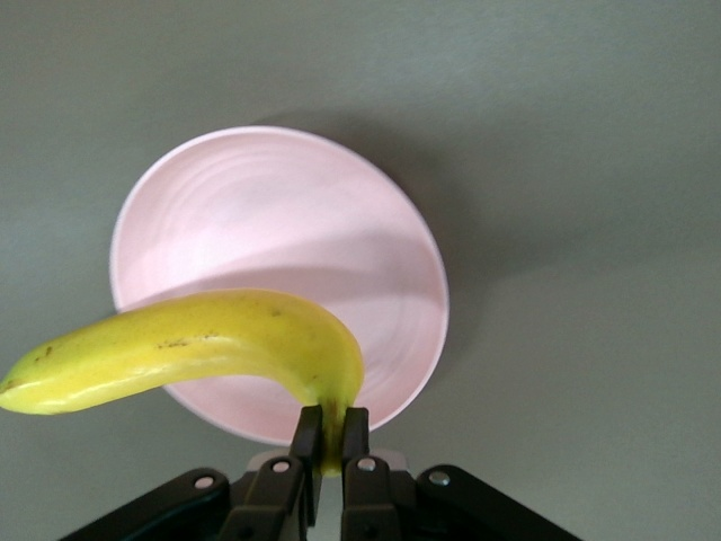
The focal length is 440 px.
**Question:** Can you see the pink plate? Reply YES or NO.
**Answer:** YES

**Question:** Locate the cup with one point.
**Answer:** no cup in this image

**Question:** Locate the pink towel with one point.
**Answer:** not in this picture

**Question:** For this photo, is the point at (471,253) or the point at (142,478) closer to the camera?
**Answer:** the point at (471,253)

